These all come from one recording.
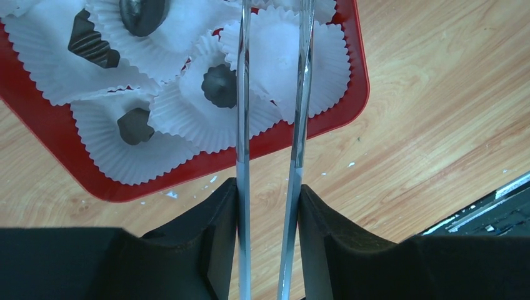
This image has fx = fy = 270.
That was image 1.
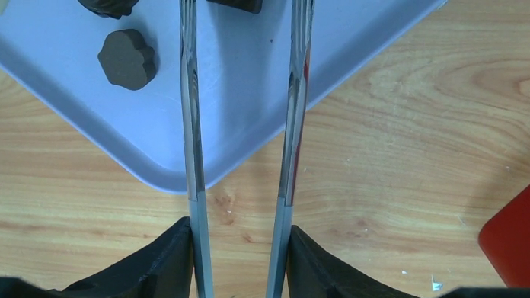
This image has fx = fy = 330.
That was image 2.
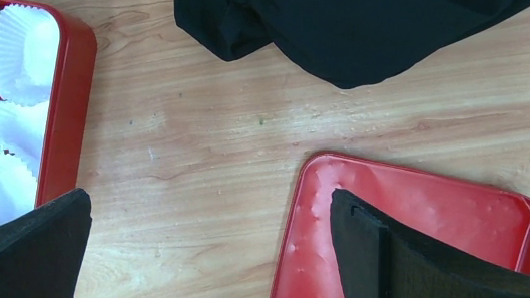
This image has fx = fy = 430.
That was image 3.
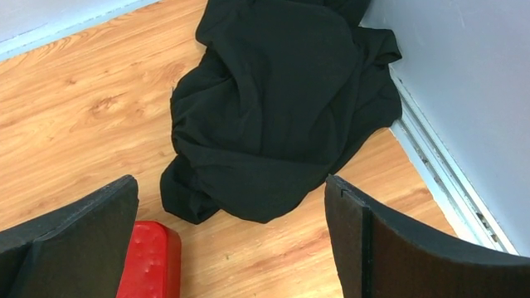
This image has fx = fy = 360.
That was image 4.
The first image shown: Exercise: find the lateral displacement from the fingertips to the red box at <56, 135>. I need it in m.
0.126 to the left
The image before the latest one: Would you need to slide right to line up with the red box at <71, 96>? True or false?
False
